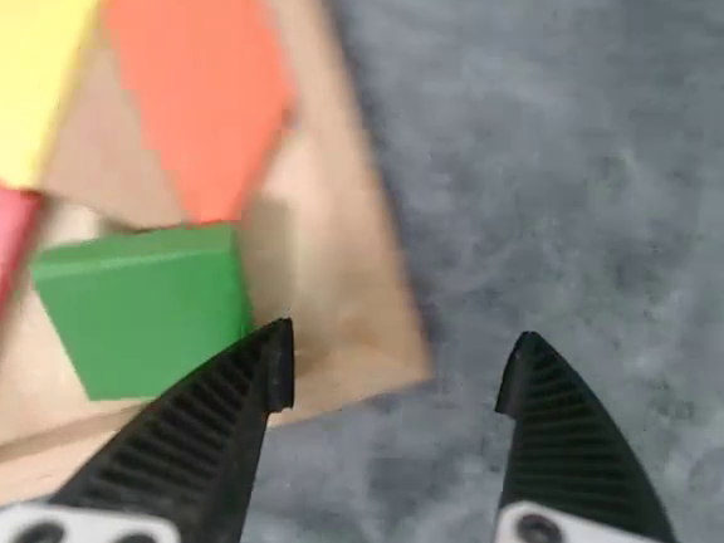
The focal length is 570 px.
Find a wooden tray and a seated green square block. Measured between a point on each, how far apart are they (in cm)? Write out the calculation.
Wooden tray: at (323, 265), depth ≈ 12.3 cm
Seated green square block: at (141, 306), depth ≈ 10.8 cm
Gap in the image plane ≈ 3.5 cm
Depth gap = 12.3 - 10.8 = 1.5 cm
Total distance = √(gap in the image plane² + depth gap²) = √(3.5² + 1.5²) = 3.8 cm
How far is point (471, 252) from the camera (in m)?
0.124
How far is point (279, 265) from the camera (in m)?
0.122
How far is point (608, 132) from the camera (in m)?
0.120
